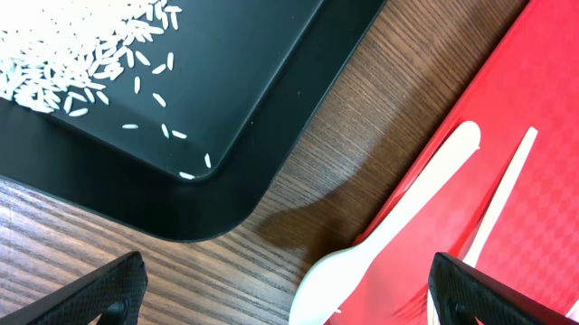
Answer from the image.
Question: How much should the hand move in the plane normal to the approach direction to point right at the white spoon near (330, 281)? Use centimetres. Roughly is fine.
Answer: 2 cm to the right, then 5 cm down

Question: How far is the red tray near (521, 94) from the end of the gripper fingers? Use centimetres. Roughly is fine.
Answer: 19 cm

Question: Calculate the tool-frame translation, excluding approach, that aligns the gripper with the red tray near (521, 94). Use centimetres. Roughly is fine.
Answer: 15 cm to the right, then 3 cm up

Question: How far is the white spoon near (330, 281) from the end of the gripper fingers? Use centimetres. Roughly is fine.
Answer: 6 cm

